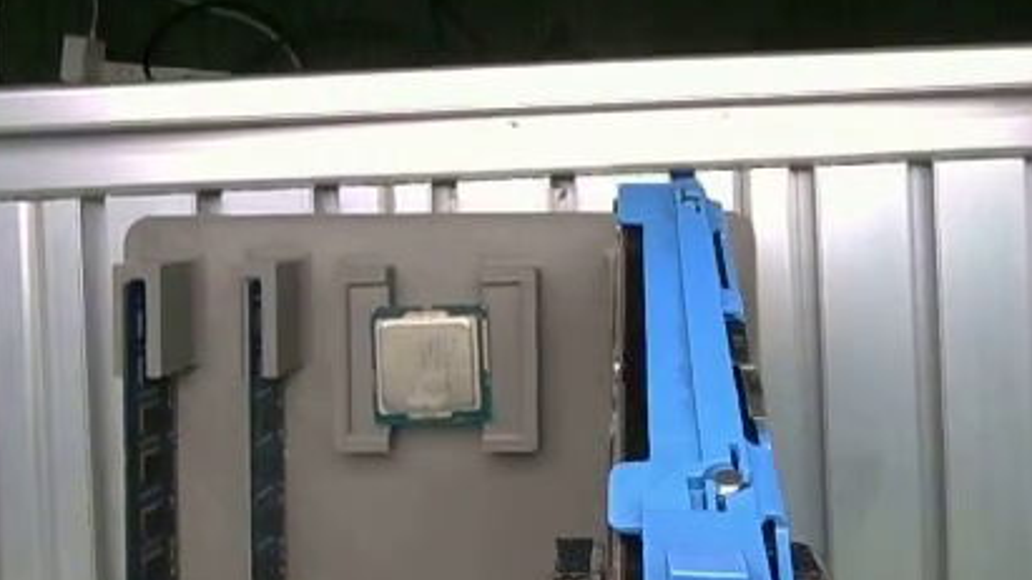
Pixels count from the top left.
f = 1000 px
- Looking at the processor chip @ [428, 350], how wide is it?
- ~3 cm
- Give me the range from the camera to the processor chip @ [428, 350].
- ~31 cm
